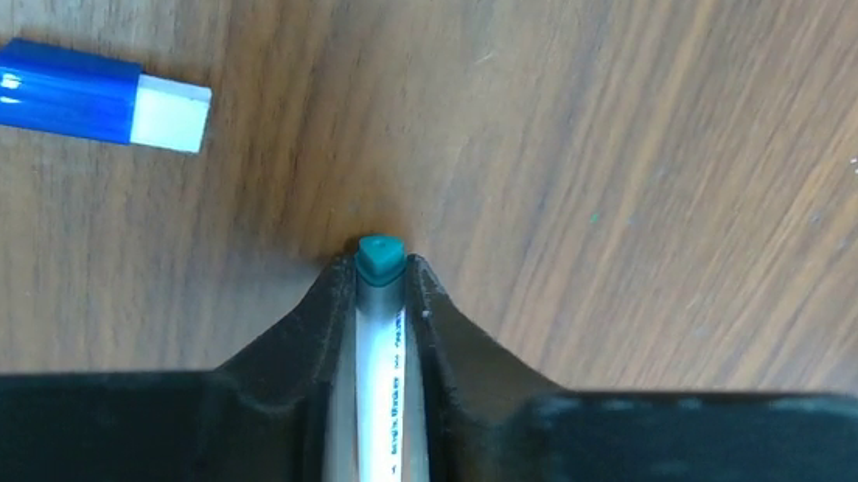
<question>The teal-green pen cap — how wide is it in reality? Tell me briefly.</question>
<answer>My estimate is 0.4 in.</answer>
